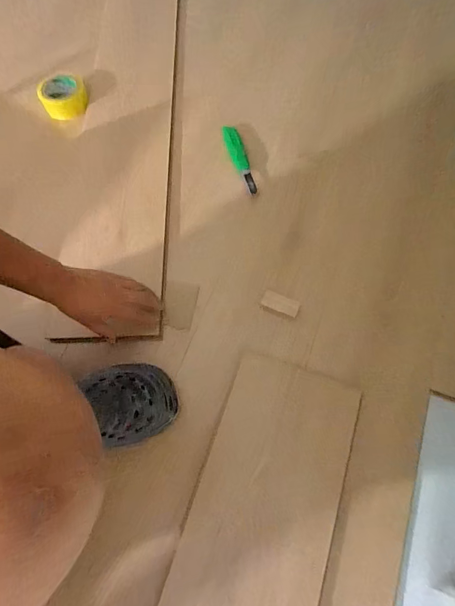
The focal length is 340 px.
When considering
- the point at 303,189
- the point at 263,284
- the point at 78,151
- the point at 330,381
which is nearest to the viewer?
the point at 330,381

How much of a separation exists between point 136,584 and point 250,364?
1.149 ft

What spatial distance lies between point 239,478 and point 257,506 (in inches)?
1.78

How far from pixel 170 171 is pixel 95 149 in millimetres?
195

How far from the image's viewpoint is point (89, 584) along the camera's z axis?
1.592 feet

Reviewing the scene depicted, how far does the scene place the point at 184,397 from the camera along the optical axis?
57.6 centimetres

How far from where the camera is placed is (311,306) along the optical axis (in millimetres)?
624

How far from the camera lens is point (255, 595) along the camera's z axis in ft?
1.499

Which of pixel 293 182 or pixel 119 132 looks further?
pixel 119 132

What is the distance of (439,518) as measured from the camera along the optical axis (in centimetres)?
52.9

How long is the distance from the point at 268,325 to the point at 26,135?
735 mm

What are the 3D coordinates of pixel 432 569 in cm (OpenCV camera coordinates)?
(29.2, 37.9, 48.8)

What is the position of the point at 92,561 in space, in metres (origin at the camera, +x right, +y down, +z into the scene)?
(-0.195, 0.374, 0.496)

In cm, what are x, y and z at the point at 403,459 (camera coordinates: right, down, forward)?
(26.3, 23.4, 51.2)

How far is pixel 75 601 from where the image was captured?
1.574 feet

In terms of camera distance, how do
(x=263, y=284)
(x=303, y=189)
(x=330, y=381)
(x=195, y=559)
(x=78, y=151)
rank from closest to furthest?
(x=195, y=559) → (x=330, y=381) → (x=263, y=284) → (x=303, y=189) → (x=78, y=151)

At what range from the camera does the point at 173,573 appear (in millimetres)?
477

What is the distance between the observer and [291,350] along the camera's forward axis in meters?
0.594

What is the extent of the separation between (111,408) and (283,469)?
27.7cm

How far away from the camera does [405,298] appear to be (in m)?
0.619

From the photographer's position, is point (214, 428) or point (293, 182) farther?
point (293, 182)

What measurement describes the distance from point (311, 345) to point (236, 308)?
0.148 metres

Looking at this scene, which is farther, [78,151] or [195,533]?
[78,151]
